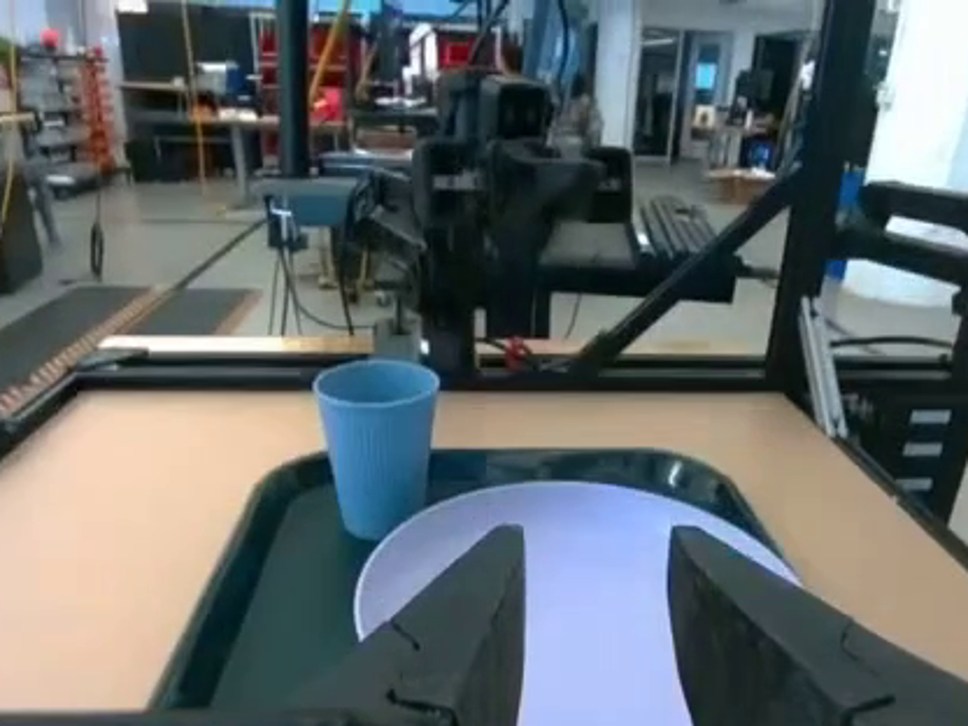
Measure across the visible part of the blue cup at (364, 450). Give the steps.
Real size ~ 7.2 cm
Edges: (329, 450), (429, 450)
Size in pixels = 429 - 329 = 100 px
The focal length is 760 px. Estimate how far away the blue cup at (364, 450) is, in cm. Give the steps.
Depth = focal length * real size / size in pixels = 760 * 7.2 / 100 = 54.7 cm
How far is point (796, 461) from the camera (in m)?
0.748
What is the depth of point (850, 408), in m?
0.936
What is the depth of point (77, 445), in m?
0.679
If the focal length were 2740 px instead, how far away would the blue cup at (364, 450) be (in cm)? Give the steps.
Depth = focal length * real size / size in pixels = 2740 * 7.2 / 100 = 197.3 cm
